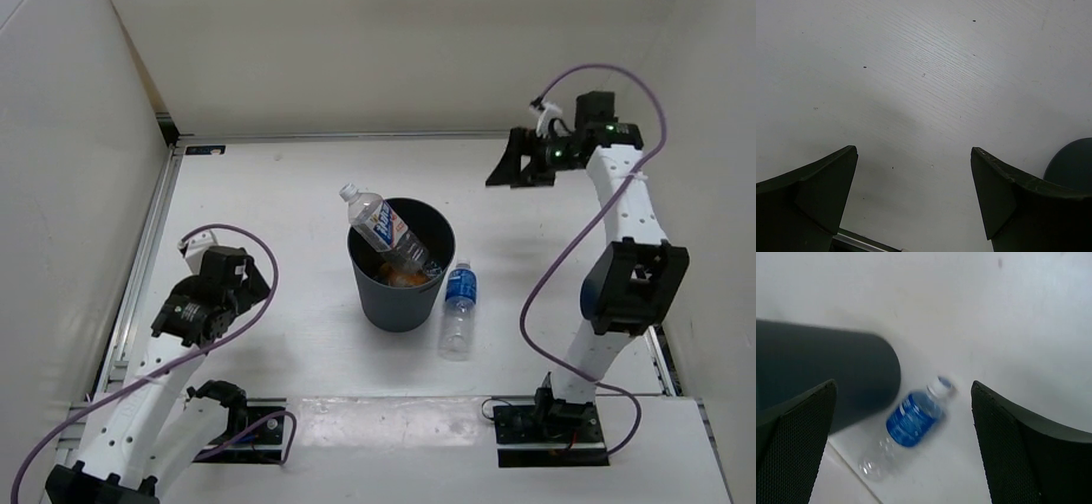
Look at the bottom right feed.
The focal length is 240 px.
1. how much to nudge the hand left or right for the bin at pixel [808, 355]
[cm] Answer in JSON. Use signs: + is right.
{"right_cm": -12}
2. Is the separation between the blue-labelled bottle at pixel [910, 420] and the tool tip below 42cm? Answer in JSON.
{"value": true}
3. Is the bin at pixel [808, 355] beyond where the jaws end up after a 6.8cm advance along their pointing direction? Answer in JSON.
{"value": true}
